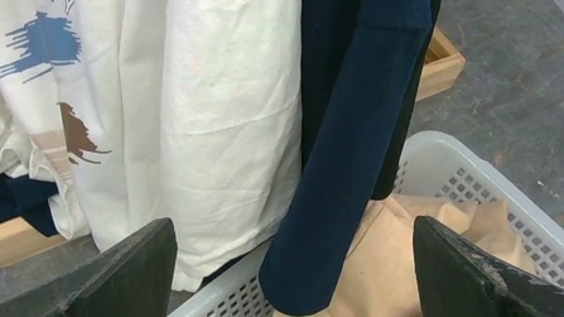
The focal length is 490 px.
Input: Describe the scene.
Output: White and dark navy garments or fabrics hang in front of the camera, some with blue and brown paint-like marks. Below them is a pale perforated basket holding tan material. Two dark gripper fingers show at the bottom, and the floor is grey.
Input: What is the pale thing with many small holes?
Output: A plastic basket
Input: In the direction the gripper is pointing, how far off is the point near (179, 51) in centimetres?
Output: roughly 7.0 centimeters
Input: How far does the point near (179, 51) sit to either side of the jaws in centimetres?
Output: left by 4.2 centimeters
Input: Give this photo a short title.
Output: Hanging Clothes Above a Basket
